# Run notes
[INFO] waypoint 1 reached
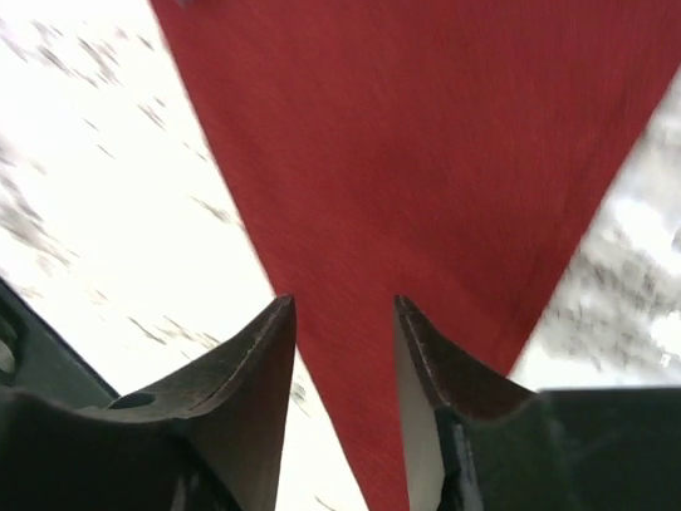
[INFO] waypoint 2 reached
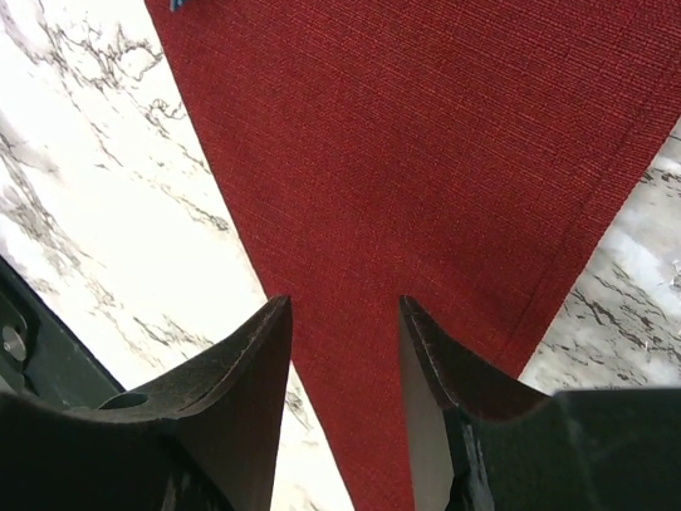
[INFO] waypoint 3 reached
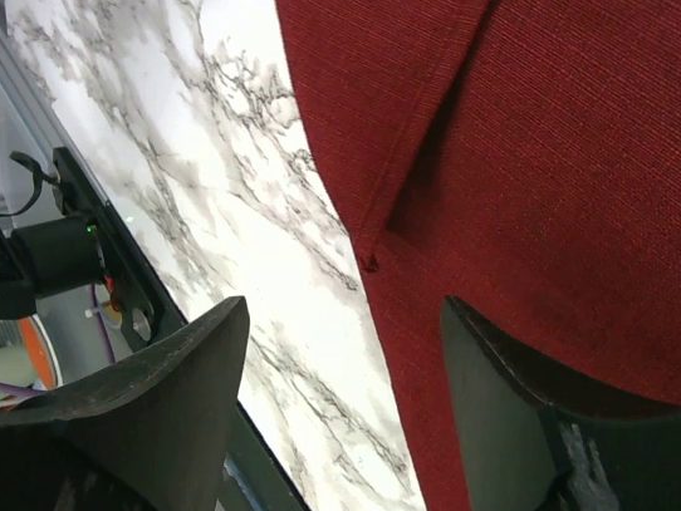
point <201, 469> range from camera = 4 in
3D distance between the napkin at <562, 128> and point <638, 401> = 4 in
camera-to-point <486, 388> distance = 4 in
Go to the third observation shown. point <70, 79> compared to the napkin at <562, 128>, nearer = the napkin at <562, 128>
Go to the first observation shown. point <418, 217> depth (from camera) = 7 in
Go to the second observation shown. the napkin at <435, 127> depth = 6 in
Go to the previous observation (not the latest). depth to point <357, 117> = 7 in
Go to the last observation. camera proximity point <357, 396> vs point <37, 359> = point <357, 396>
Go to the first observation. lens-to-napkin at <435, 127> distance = 7 in
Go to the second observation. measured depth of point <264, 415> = 4 in
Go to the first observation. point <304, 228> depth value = 8 in
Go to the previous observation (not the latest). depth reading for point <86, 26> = 10 in
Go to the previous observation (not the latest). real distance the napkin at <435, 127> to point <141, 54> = 6 in
